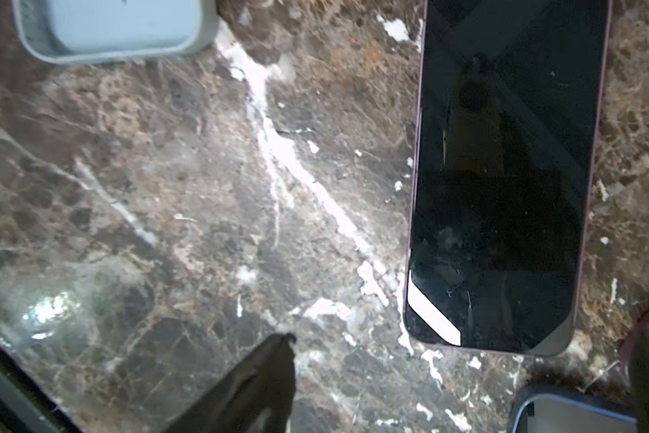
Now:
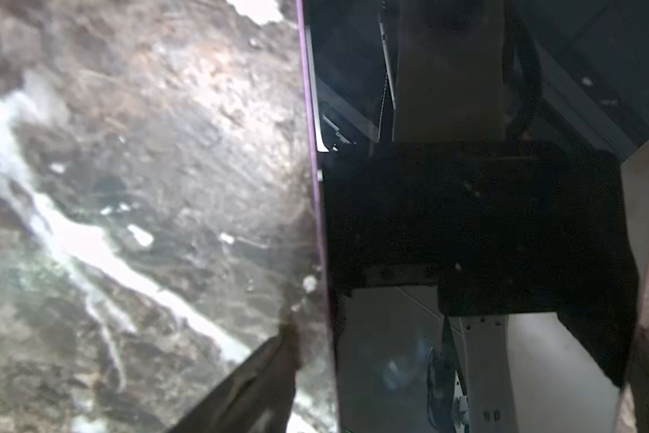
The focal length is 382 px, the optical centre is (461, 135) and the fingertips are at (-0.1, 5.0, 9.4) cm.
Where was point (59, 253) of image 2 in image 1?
[266, 153]
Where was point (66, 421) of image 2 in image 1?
[234, 269]
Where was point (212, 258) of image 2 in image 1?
[347, 164]
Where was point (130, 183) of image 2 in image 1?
[315, 116]
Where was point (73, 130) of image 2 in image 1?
[295, 85]
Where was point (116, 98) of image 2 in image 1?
[320, 71]
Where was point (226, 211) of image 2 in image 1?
[362, 136]
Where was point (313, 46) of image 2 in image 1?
[422, 53]
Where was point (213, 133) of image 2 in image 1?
[364, 93]
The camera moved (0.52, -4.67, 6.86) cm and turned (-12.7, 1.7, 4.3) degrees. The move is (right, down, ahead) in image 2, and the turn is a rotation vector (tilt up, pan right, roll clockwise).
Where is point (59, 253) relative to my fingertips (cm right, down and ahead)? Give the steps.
Match in image 1: (266, 153)
Lens distortion: small
Without the rotation = (266, 153) rotated by (12.7, -1.7, -4.3) degrees = (248, 83)
Disparity in x = 248 - 59 = 189 px
Pixels from centre = 248 - 461 = -213 px
Depth = (focal length × move right - pixels from centre × move ahead) / disparity = (382 × 0.52 - (-213) × 6.86) / 189 = (198.64 - (-1461.18)) / 189 = 1659.82 / 189 = 8.8 cm
Right of the camera ≈ -9.3 cm
Down from the camera ≈ 2.5 cm
From the fingertips = (right, down, depth) - fingertips = (-9.3, 2.5, 8.8) - (-0.1, 5.0, 9.4) = (-9.2, -2.5, -0.6) cm
Would the fingertips close on that exact spot? no
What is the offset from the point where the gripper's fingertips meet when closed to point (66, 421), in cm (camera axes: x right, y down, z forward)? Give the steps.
Match in image 1: (234, 269)
Lens distortion: small
Without the rotation = (234, 269) rotated by (12.7, -1.7, -4.3) degrees = (239, 197)
Disparity in y = 197 - 421 = -224 px
Pixels from centre = 197 - 135 = 62 px
Depth = (focal length × move down - pixels from centre × move ahead) / disparity = (382 × (-4.67) - 62 × 6.86) / (-224) = (-1783.94 - 425.32) / (-224) = -2209.26 / (-224) = 9.9 cm
Right of the camera ≈ -10.3 cm
Down from the camera ≈ 7.0 cm
From the fingertips = (right, down, depth) - fingertips = (-10.3, 7.0, 9.9) - (-0.1, 5.0, 9.4) = (-10.2, 2.0, 0.5) cm
Would the fingertips close on that exact spot? no
